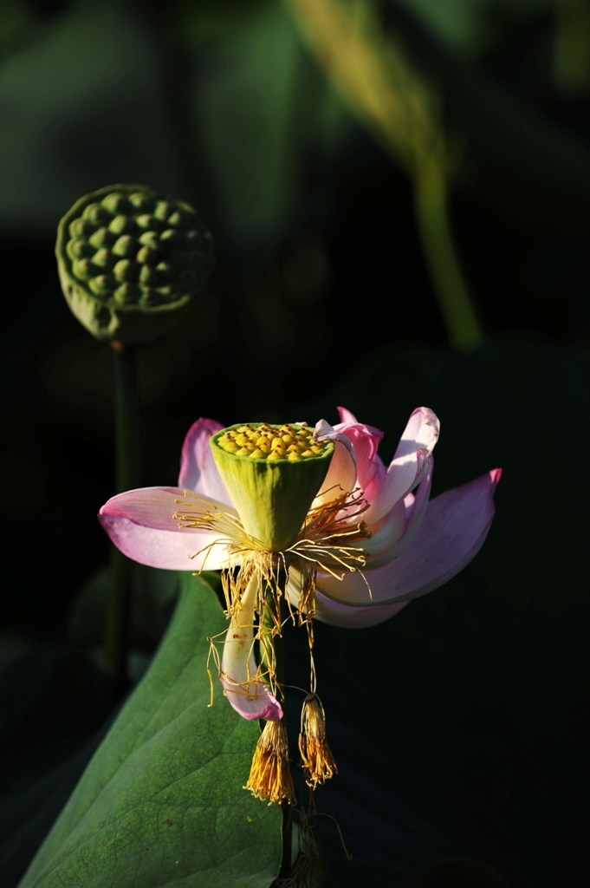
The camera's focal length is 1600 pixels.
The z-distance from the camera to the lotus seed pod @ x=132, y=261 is 32.4 in.
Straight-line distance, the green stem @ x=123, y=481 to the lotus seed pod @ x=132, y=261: 5.0 in.
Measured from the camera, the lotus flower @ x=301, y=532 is 26.4 in away.
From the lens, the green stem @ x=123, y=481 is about 34.5 in away.
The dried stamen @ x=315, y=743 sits 25.9 in from the camera.
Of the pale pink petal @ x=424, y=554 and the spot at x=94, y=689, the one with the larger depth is the spot at x=94, y=689.
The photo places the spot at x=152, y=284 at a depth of 32.5 in.
